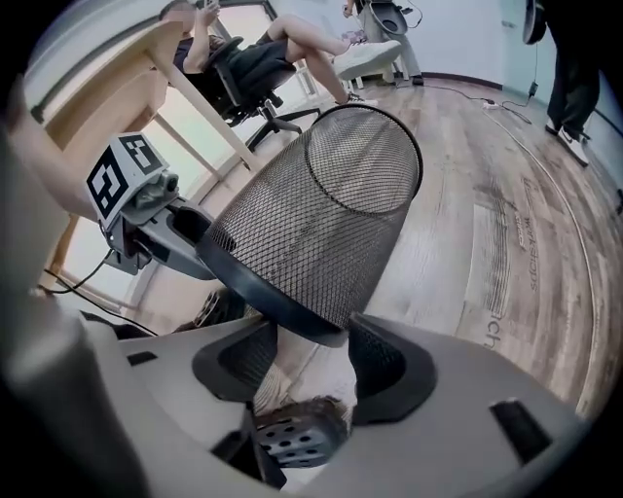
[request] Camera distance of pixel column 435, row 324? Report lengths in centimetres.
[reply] 18 centimetres
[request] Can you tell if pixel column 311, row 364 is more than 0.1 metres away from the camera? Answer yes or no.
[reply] yes
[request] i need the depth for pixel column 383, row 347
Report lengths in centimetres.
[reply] 7 centimetres
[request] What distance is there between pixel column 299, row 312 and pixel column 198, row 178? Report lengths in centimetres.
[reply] 164 centimetres
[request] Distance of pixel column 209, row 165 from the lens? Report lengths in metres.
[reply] 0.84 metres
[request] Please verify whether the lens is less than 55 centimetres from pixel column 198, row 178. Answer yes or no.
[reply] no
